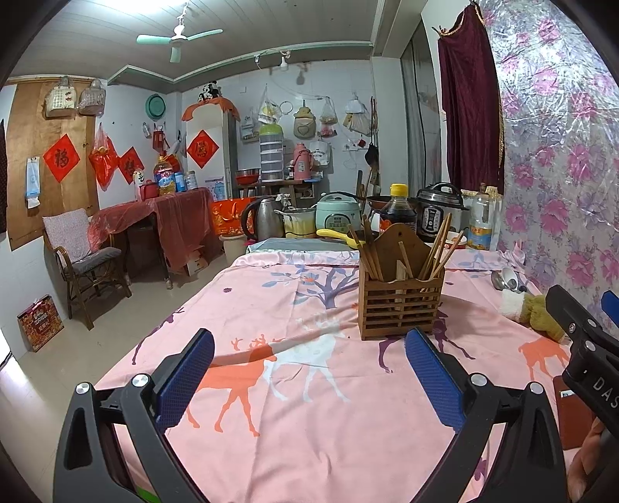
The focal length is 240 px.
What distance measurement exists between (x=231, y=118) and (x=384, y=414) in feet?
9.475

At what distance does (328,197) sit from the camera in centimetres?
111.3

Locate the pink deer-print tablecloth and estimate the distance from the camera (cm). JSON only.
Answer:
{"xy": [302, 387], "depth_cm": 31.4}

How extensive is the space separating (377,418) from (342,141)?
8.585ft

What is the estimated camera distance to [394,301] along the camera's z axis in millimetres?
389

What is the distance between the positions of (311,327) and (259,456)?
26.7cm

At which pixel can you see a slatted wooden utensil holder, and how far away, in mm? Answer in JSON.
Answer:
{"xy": [400, 306], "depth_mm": 387}

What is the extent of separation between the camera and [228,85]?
2210 mm

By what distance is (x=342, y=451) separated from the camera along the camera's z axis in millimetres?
212

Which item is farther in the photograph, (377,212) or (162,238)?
(162,238)

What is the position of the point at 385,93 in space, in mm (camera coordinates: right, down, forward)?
(770, -1765, 1916)

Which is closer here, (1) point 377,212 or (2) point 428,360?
(2) point 428,360

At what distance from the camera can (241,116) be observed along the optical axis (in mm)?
2350

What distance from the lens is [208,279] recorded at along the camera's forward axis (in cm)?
193.9

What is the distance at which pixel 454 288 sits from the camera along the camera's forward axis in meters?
0.547

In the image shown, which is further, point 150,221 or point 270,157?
point 270,157

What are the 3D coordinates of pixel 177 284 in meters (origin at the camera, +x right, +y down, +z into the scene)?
(-1.176, 0.187, 1.860)

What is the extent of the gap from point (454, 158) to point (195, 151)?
2.516m

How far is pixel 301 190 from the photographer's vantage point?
2293 millimetres
